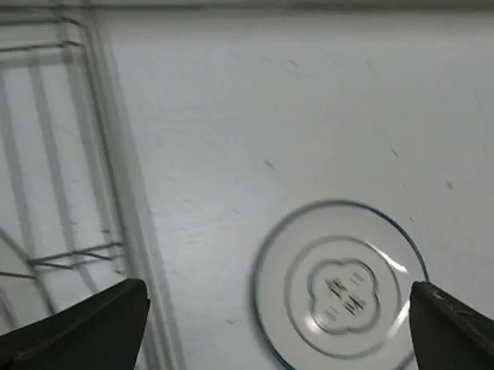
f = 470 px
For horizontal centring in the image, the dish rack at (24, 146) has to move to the right.
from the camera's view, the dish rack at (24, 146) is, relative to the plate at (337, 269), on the left.
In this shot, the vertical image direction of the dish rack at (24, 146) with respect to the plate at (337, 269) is up.
